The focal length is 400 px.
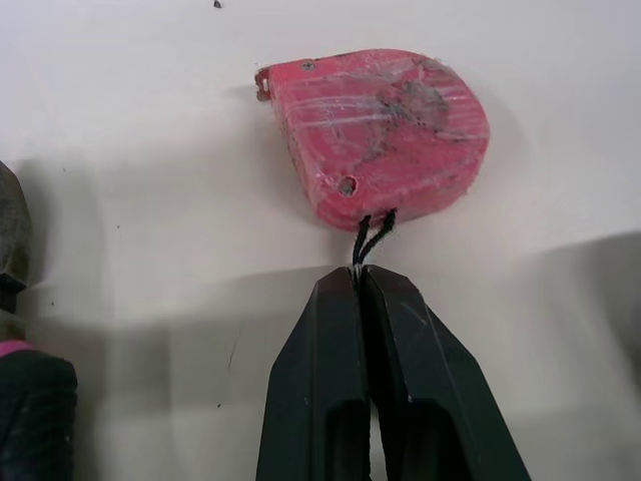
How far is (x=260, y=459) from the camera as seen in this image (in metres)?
0.054

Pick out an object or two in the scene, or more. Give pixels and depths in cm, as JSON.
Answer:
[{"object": "red tape measure", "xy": [382, 129], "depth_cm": 10.5}]

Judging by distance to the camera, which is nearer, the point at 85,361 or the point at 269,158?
the point at 85,361

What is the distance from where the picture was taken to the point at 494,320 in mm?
94

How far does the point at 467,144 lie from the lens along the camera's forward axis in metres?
0.103

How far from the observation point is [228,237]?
106 mm

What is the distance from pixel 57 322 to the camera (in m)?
0.095

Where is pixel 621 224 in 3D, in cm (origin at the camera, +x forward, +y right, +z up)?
(10.7, 8.2, 0.6)

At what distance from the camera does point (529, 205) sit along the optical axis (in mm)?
112

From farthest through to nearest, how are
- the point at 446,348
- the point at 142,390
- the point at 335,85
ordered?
the point at 335,85, the point at 142,390, the point at 446,348

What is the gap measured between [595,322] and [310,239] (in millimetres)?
72

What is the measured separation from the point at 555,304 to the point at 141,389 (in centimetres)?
9.9

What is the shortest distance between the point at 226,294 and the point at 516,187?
88 millimetres

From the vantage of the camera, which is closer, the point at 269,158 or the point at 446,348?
the point at 446,348

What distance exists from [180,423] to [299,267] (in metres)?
0.045

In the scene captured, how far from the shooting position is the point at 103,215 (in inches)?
4.27

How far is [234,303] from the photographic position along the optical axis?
0.097 metres

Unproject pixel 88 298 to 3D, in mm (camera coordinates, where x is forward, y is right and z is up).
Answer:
(98, -59, -13)
